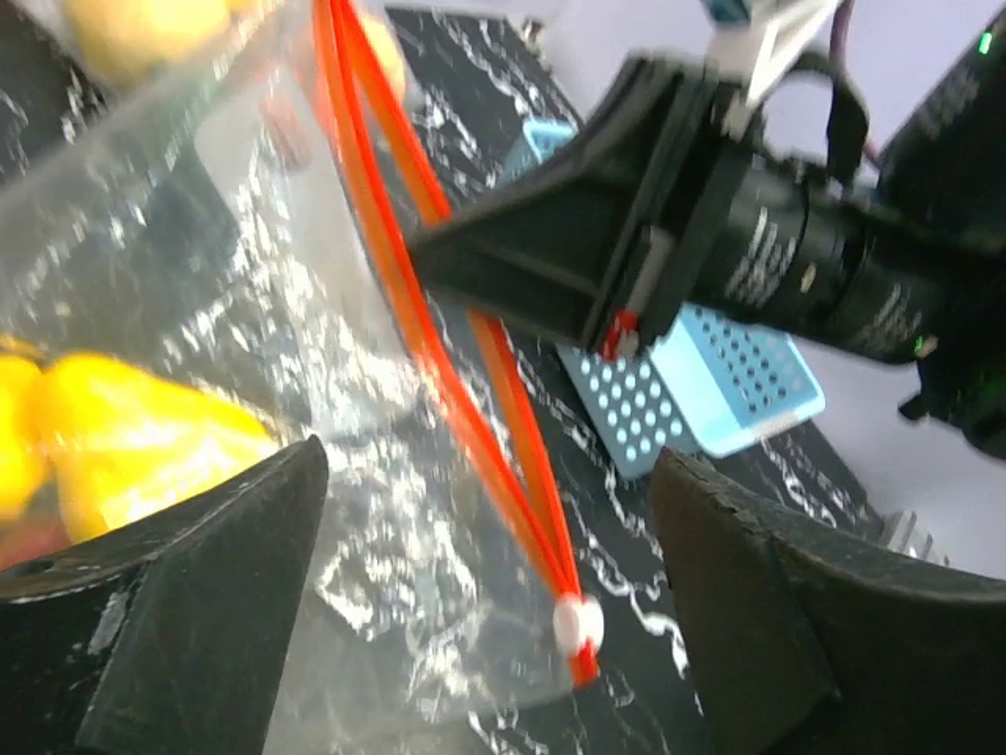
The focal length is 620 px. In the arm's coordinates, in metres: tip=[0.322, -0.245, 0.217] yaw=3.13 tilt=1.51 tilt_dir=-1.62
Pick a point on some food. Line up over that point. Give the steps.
Food: at (128, 38)
Spot straight below the gripper: (257, 633)
Offset right in the picture ~ -0.157 m
Offset up in the picture ~ 0.289 m
Picture right, in the arm's axes = (cos(yaw), sin(yaw)) = (cos(3.13), sin(3.13)) = (-1.000, 0.012)
Picture up, in the arm's axes = (-sin(yaw), cos(yaw)) = (-0.012, -1.000)
Move = offset right * picture right + offset up * picture up = -0.157 * (-1.000, 0.012) + 0.289 * (-0.012, -1.000) = (0.154, -0.291) m
Goal = tip + move = (0.322, -0.245) + (0.154, -0.291) = (0.476, -0.536) m
Length of the move = sqrt(0.154**2 + (-0.291)**2) = 0.329 m
Already lined up (within 0.02 m)? 0.329 >= 0.02, so no
